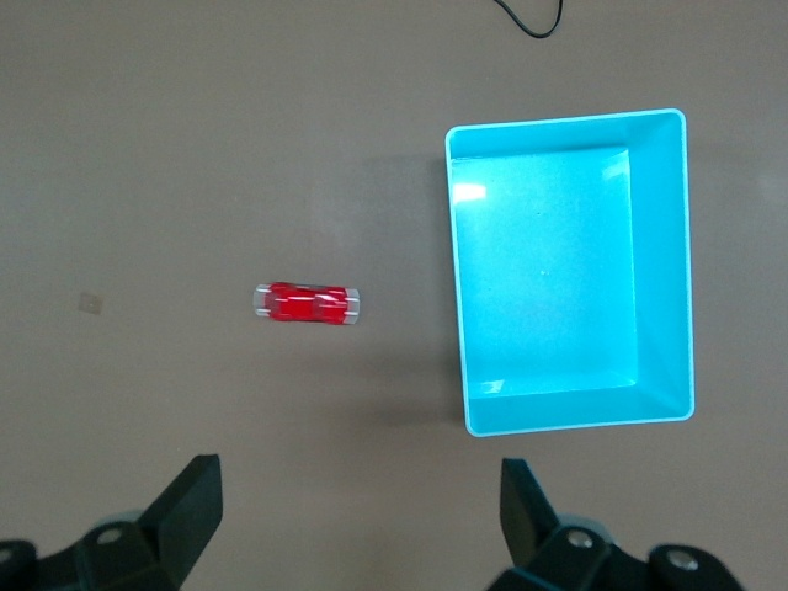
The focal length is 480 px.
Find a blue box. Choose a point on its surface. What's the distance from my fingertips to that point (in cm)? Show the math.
Where the fingertips would meet: at (365, 470), depth ~ 16.4 cm
Blue box: at (570, 208), depth ~ 58.0 cm
Forward = object depth - fingertip depth = 58.0 - 16.4 = 41.6 cm
Right of the fingertips ~ 22.3 cm
Down from the fingertips ~ -16.8 cm
Straight-line distance = sqrt(forward**2 + right**2 + down**2) = sqrt(41.6**2 + 22.3**2 + (-16.8)**2) = 50.1 cm
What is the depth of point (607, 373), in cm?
59.6
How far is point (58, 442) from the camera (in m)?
0.61
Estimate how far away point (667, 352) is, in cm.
53.3
